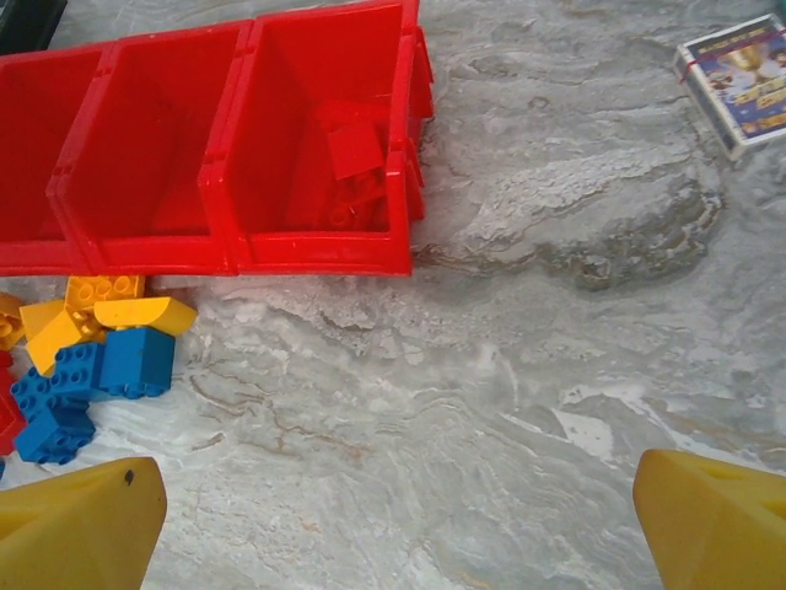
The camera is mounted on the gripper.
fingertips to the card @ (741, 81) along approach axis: 26 cm
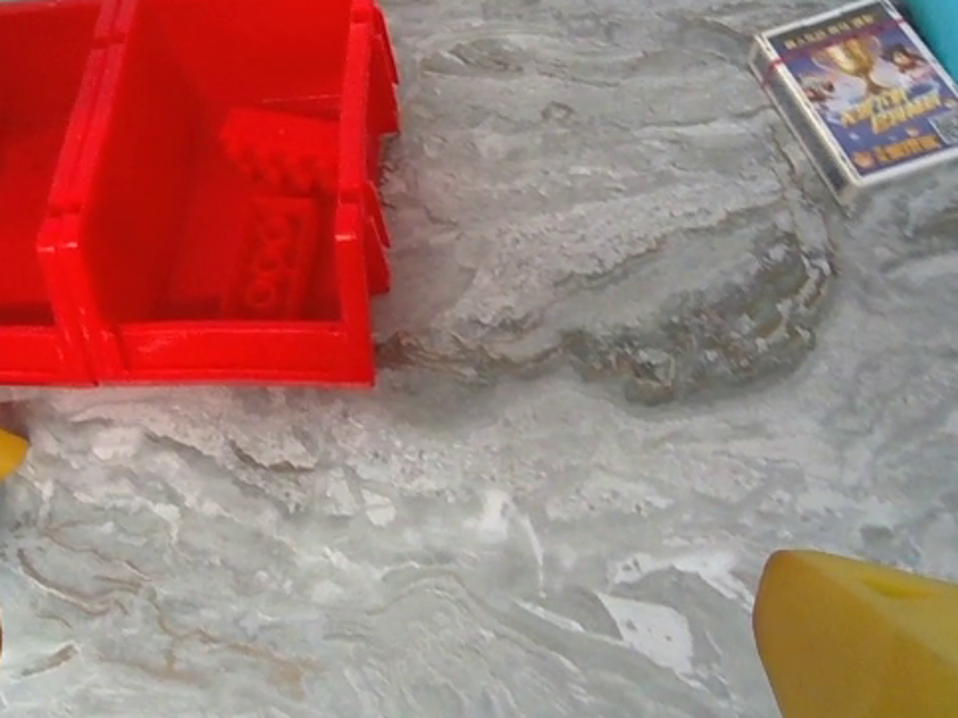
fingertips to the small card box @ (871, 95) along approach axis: 26 cm
